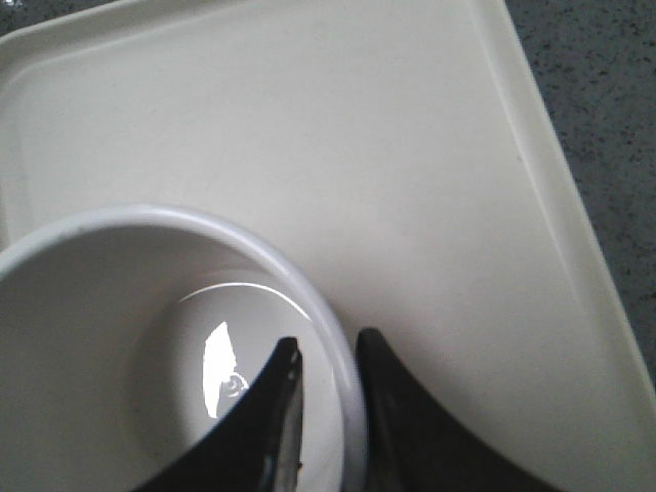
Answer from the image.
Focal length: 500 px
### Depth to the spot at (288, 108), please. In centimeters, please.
It's about 20.5 cm away.

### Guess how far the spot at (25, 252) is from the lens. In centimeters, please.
About 10.8 cm from the camera.

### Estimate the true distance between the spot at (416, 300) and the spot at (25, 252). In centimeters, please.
roughly 12.8 cm

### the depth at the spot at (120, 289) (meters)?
About 0.145 m from the camera.

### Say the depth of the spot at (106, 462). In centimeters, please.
About 14.9 cm from the camera.

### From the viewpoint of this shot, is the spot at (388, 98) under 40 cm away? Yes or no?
yes

